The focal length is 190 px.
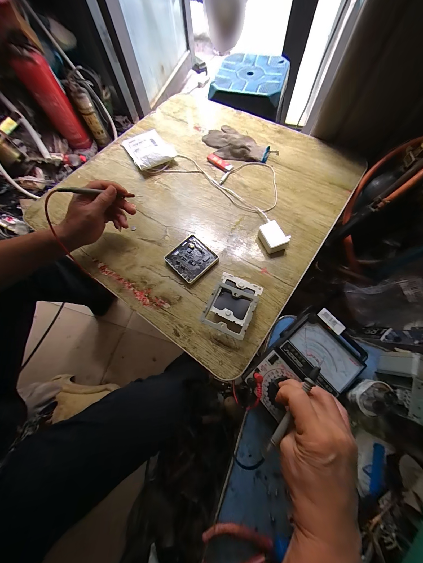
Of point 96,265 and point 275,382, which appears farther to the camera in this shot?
point 96,265

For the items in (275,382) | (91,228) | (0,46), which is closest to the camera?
(275,382)

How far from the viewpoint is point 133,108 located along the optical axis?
47.81 inches

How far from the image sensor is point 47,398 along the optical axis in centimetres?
51.0

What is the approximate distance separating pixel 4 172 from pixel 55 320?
75.5cm

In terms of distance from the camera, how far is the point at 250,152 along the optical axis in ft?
1.72

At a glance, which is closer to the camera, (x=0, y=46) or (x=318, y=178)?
(x=318, y=178)

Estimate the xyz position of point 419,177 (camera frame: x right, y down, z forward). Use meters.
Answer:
(0.403, -0.201, 0.370)

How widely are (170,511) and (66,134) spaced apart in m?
1.80

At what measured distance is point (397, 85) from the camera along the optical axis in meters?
0.42

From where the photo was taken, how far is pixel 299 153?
531 mm

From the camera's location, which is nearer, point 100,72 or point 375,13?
point 375,13

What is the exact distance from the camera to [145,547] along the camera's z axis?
557 millimetres

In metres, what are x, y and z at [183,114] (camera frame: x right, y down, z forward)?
(-0.095, -0.555, 0.632)

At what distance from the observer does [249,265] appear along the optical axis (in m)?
0.41

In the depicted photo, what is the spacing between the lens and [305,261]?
40.5cm

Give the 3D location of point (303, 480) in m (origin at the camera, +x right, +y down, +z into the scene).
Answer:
(0.095, 0.205, 0.197)

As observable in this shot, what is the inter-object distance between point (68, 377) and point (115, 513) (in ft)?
1.63

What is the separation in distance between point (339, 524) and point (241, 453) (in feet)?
0.51

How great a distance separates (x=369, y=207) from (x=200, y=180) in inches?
15.95

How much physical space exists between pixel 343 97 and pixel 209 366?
70.9 cm

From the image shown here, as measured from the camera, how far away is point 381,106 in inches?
18.17

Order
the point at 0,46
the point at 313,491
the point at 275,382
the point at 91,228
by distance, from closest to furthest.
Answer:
the point at 313,491 → the point at 275,382 → the point at 91,228 → the point at 0,46
